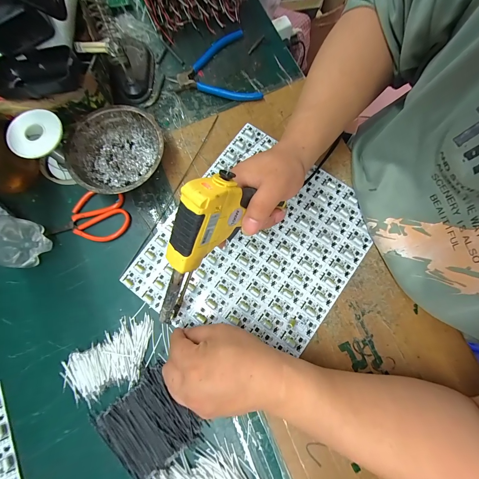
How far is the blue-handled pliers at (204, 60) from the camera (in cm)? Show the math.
Edges: (176, 77), (263, 96)
Actual size parallel to the image plane ~ 14.1 cm
Size in the image = sqrt((263 - 176)**2 + (96 - 77)**2) = 89 px
Focal length ~ 230 px
Depth = focal length * actual size / size in the image = 230 * 14.1 / 89 = 36.4 cm
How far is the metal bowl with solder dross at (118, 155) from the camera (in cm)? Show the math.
Edges: (61, 150), (163, 149)
Actual size parallel to the image plane ~ 14.4 cm
Size in the image = sqrt((163 - 61)**2 + (150 - 149)**2) = 102 px
Depth = focal length * actual size / size in the image = 230 * 14.4 / 102 = 32.5 cm
